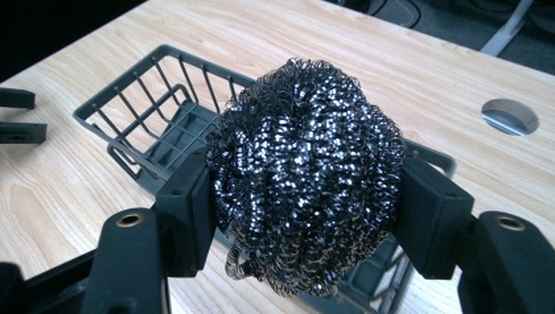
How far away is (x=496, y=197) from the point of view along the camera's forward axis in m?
0.241

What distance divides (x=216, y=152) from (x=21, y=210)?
315mm

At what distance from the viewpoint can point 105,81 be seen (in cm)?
38.4

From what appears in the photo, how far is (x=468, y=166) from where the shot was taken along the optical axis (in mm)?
259

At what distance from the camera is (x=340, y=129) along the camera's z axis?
0.240 feet

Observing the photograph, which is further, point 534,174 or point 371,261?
point 534,174

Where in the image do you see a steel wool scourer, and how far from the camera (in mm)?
[305,172], 70 mm

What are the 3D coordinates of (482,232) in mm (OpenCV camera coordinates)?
(46, 17, 64)

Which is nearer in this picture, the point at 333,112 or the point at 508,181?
the point at 333,112

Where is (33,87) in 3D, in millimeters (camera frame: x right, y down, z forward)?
(-337, -96, 393)

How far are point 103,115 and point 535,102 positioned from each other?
0.403 m

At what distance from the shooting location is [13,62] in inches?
19.57

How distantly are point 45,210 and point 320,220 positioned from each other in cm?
32.0

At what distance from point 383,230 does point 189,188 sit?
0.054 m

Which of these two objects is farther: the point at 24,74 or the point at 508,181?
the point at 24,74

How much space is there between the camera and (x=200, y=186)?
0.076 m

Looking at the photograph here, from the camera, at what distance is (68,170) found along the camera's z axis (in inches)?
12.01

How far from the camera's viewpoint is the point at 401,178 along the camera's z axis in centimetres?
8.2
